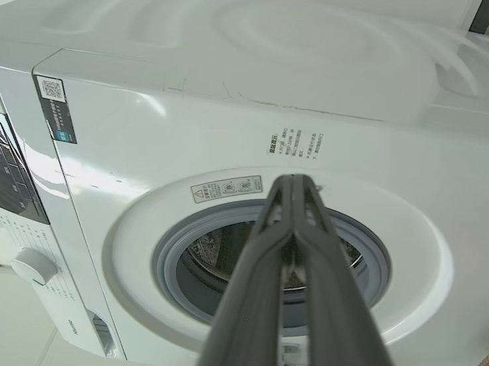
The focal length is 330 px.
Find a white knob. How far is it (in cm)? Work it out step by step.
Location: (31, 265)
Edge pixels: (17, 254), (50, 279)
Size in pixels = sqrt((50 - 17)**2 + (279 - 254)**2) = 41 px
Real size ~ 5.3 cm
Distance from the camera = focal length * real size / size in pixels = 330 * 5.3 / 41 = 42.7 cm
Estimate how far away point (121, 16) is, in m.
0.402
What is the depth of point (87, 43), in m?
0.320
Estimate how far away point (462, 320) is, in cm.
51.4
